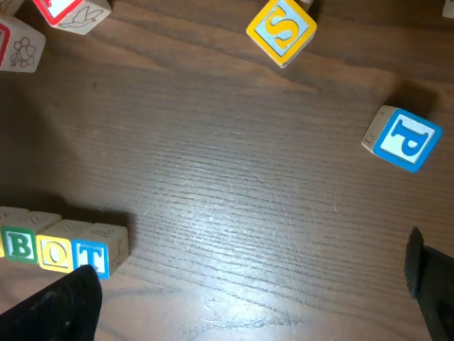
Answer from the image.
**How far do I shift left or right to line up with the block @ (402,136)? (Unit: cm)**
9.0 right

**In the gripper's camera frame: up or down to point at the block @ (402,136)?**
up

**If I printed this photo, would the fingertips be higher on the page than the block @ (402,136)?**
no

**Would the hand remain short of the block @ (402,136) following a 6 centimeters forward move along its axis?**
yes

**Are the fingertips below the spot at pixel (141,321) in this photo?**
no

